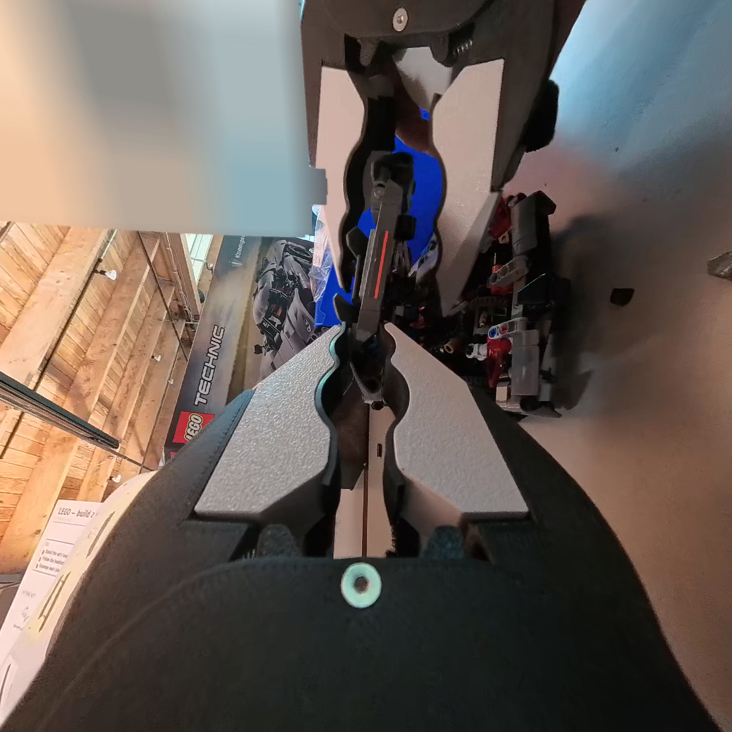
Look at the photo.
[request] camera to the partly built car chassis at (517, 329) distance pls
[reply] Looks like 0.162 meters.
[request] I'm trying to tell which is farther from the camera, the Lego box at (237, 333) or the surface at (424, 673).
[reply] The Lego box at (237, 333), it's more distant.
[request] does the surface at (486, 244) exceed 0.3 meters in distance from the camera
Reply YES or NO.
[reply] NO
